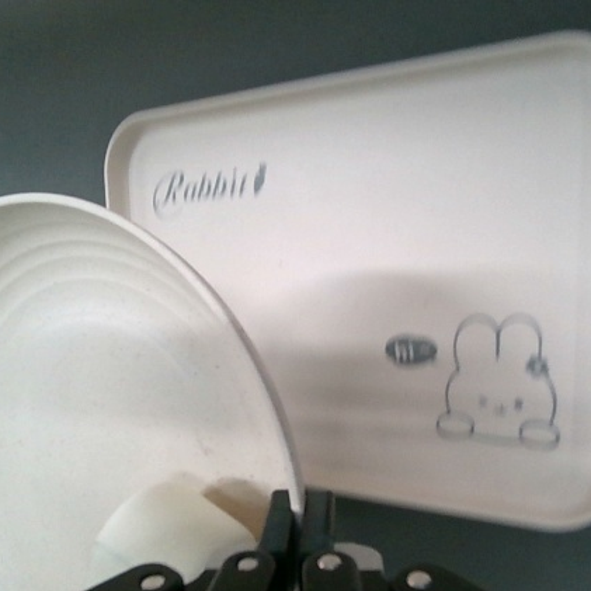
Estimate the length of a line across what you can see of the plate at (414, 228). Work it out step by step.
Real size ≈ 22.8 cm
Edges: (360, 496), (378, 66)
Size in the image = √((378 - 360)² + (496 - 66)²) = 430 px
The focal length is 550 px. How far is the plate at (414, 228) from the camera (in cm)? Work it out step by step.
Depth = focal length × real size / size in the image = 550 × 22.8 / 430 = 29.2 cm
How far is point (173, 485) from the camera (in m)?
0.18
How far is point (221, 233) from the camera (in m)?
0.32
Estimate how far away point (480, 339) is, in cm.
26.4
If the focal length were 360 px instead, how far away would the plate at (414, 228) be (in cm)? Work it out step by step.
Depth = focal length × real size / size in the image = 360 × 22.8 / 430 = 19.1 cm
